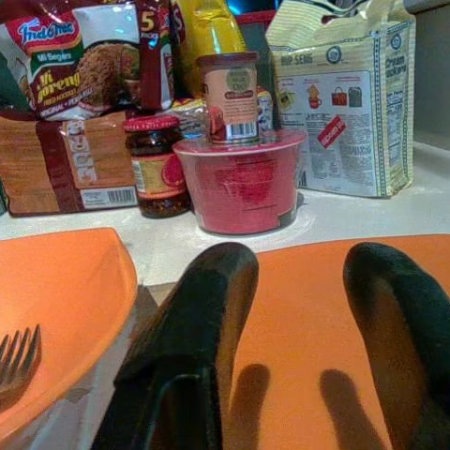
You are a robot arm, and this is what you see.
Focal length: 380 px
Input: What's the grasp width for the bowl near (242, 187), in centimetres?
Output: ~10.3 centimetres
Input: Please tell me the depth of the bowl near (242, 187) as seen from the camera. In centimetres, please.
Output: ~34.7 centimetres
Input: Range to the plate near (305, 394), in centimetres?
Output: ~17.4 centimetres
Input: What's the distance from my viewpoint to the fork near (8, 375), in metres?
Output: ~0.198 metres
